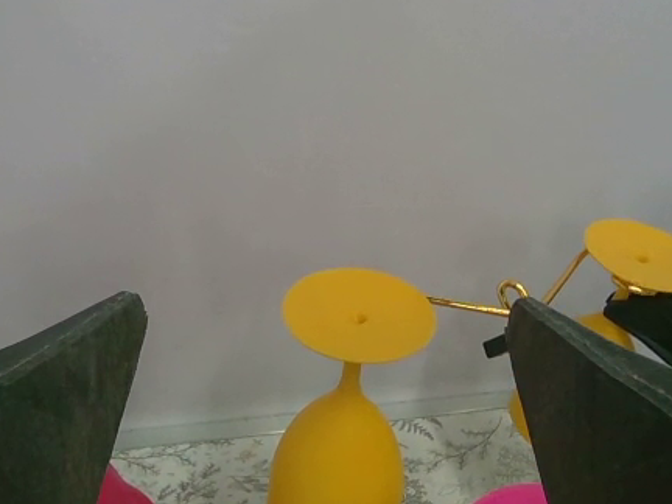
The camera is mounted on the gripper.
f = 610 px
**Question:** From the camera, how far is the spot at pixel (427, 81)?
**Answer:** 0.452 m.

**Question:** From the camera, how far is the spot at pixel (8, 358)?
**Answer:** 0.101 m.

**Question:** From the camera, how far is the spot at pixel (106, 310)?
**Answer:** 0.131 m.

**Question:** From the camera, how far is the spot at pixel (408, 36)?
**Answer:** 0.429 m.

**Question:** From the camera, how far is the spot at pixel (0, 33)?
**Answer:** 0.371 m.

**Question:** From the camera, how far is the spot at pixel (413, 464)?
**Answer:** 0.574 m.

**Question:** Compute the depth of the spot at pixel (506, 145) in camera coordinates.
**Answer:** 0.498 m.

